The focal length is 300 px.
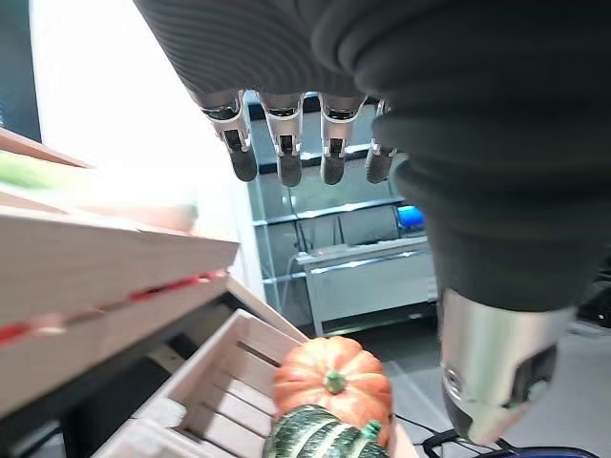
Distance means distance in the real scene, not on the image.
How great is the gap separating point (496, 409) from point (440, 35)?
0.278 ft

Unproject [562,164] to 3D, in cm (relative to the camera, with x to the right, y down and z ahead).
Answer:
(3.8, -1.3, 4.6)

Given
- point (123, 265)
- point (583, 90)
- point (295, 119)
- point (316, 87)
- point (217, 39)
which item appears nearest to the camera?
point (583, 90)

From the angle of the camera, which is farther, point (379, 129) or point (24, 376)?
point (24, 376)

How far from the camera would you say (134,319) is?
0.297 m

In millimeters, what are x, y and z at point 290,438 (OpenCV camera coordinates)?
(-27, 233, 367)

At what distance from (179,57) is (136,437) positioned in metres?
0.286

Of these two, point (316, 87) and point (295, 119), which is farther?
point (295, 119)

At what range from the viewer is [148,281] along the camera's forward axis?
30.0cm

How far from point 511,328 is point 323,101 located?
0.129m

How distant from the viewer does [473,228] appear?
6.0 cm

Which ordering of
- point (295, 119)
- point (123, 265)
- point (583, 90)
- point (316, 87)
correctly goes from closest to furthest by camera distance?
1. point (583, 90)
2. point (316, 87)
3. point (295, 119)
4. point (123, 265)

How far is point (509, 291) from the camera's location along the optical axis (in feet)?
0.198

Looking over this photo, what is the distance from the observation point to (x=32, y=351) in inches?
7.17

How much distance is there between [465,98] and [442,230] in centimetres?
2.7

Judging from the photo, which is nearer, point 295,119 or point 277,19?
point 277,19

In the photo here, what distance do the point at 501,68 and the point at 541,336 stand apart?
0.052 metres

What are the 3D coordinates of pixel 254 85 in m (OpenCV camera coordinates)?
(-0.017, -0.047, 0.087)

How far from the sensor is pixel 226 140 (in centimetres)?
14.5

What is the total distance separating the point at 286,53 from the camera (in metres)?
0.068

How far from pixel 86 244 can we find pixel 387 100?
0.709 feet

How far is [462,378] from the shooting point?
0.076 m

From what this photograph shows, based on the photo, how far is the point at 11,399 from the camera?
17.9 cm
